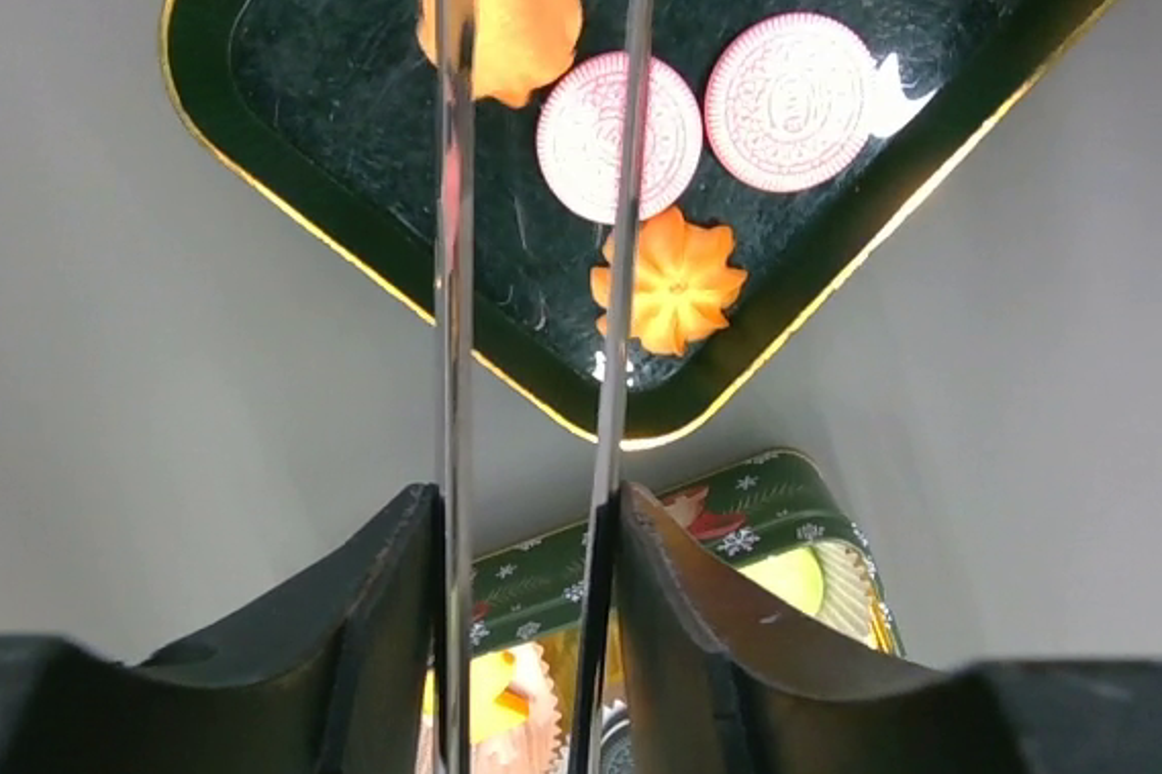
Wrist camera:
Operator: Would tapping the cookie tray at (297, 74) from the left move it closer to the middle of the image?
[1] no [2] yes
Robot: [2]
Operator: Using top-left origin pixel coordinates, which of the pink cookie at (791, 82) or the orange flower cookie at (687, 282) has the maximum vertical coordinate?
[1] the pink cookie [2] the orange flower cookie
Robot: [2]
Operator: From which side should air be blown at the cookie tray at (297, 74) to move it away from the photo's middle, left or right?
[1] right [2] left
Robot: [1]
